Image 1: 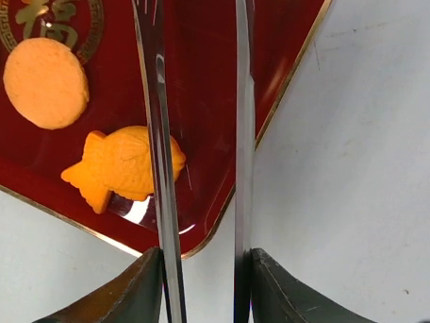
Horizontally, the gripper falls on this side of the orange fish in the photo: right
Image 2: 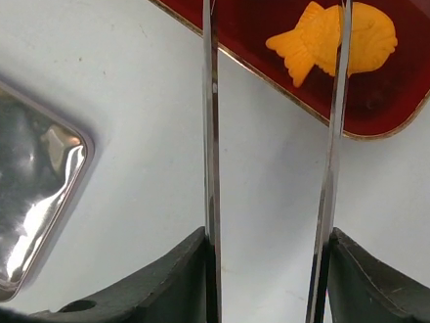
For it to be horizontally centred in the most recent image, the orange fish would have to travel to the left.
